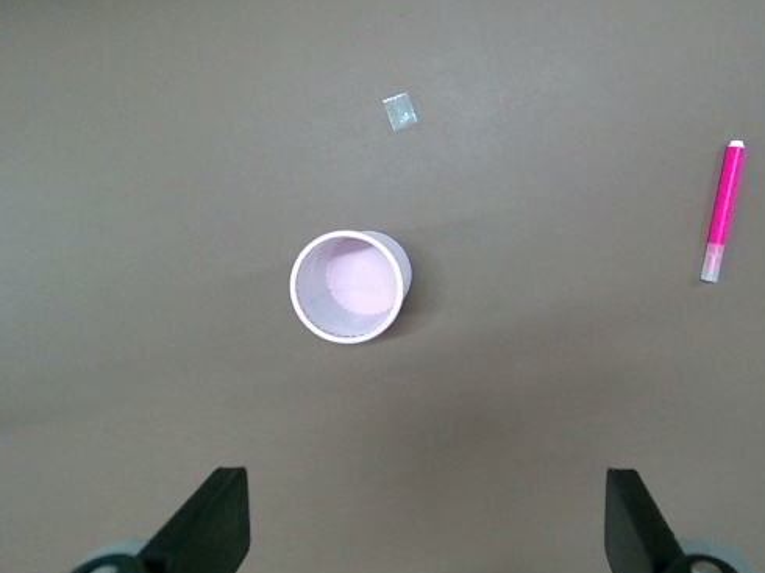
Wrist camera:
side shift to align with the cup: 0.099 m to the left.
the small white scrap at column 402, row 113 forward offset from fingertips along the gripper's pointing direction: 0.405 m.
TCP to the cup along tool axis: 0.393 m.
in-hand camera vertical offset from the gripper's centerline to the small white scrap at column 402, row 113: 0.156 m up.
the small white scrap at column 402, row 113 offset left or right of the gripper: 0.050 m to the left.
